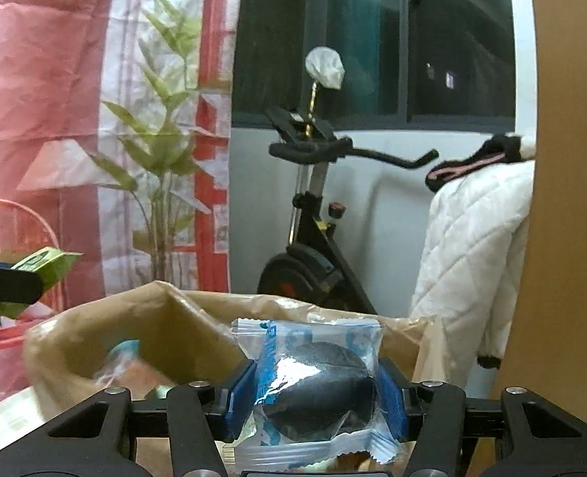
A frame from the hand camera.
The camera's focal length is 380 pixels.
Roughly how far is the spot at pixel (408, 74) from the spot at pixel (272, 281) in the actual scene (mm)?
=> Around 994 mm.
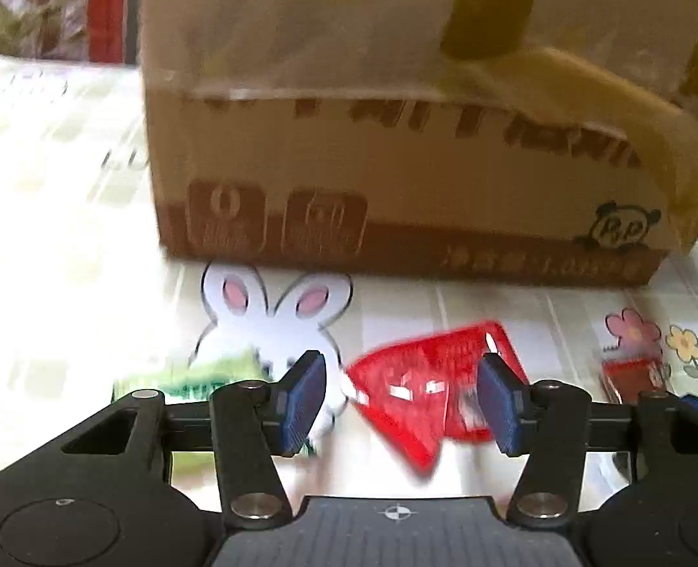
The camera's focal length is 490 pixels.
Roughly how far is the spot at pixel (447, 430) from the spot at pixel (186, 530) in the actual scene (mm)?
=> Around 153 mm.
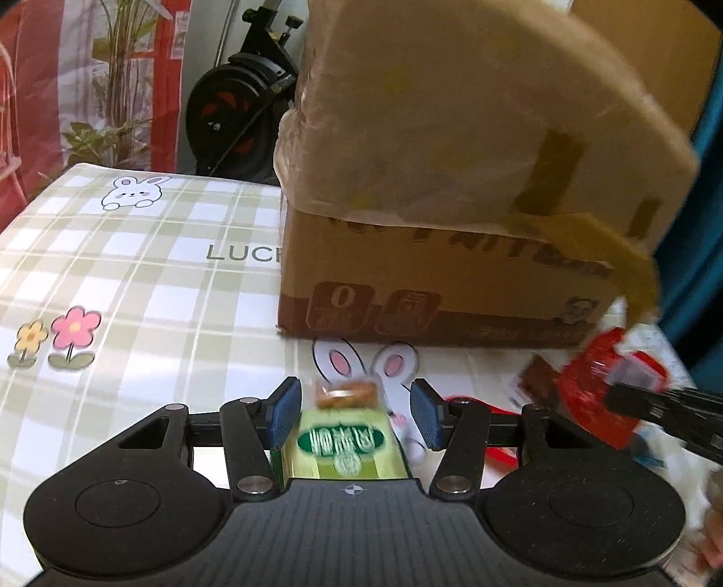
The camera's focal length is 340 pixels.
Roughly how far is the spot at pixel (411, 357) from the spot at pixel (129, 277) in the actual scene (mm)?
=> Around 220 mm.
